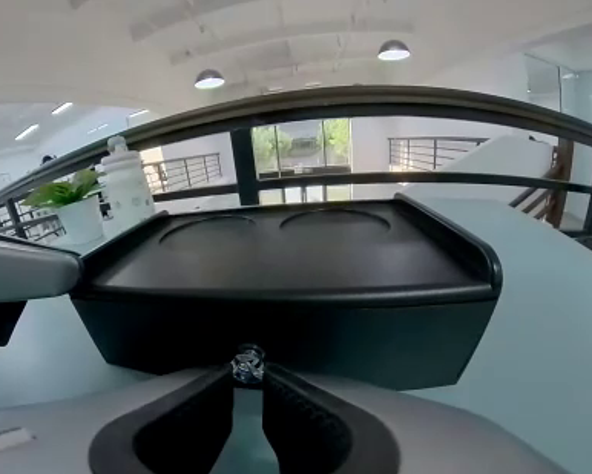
- How much farther from the viewer is pixel <304, 46> than pixel <132, 240>?
- 454 centimeters
- Locate the flat black box and estimate the distance from the camera (centimetres).
- <286, 273>, 12 centimeters
